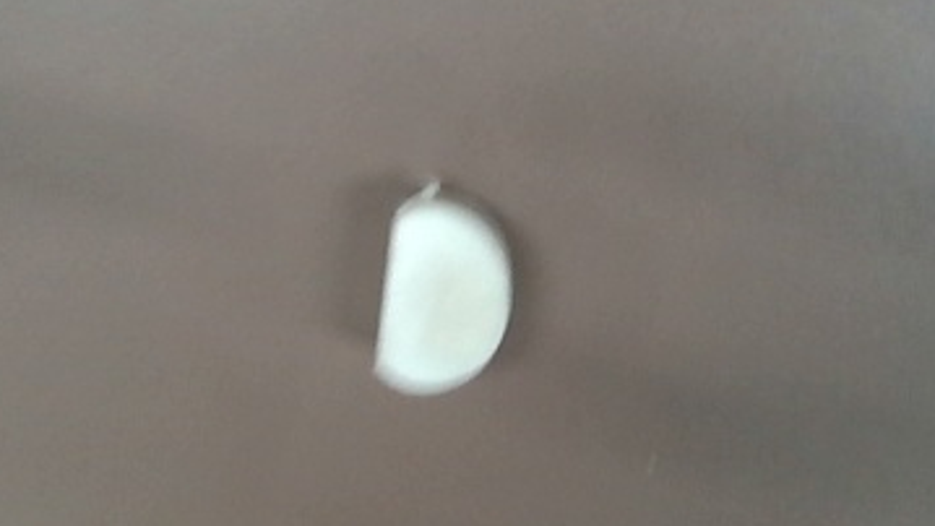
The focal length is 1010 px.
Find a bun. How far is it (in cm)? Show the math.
Pixel: (436, 290)
Opposite edges: (384, 283), (513, 297)
Size in pixels = sqrt((513 - 384)^2 + (297 - 283)^2) = 130 px
True size ≈ 4.2 cm
Distance from the camera = focal length * true size / size in pixels = 1010 * 4.2 / 130 = 32.6 cm
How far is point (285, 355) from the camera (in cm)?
37.2
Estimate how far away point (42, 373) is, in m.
0.379
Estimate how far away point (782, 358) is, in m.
0.360
